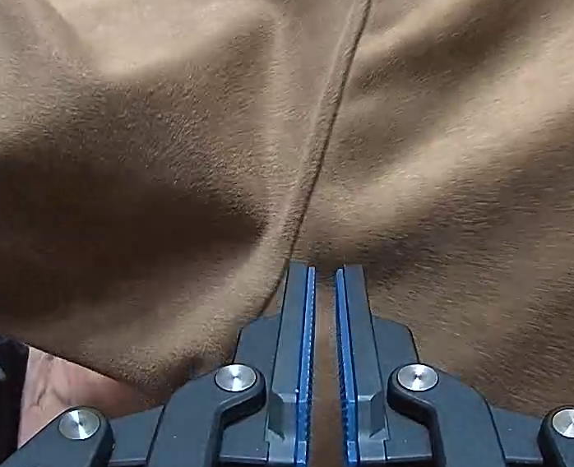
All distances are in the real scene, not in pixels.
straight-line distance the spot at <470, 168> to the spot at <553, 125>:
23 mm
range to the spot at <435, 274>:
127 mm
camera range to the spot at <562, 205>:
106 mm
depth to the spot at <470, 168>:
118 mm
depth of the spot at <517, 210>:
112 mm
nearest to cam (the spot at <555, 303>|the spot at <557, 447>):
the spot at <557, 447>
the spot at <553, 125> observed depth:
105 mm
